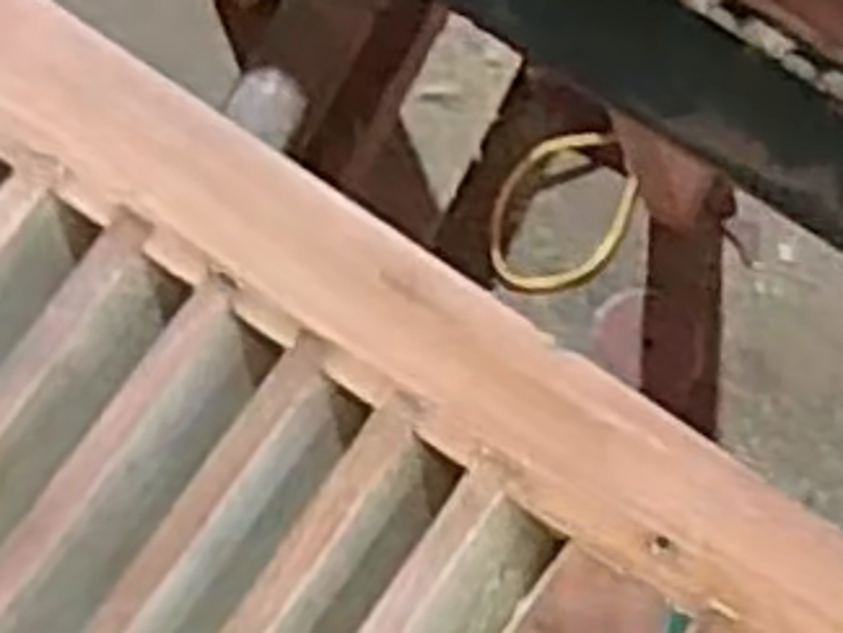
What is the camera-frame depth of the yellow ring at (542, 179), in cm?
142.1
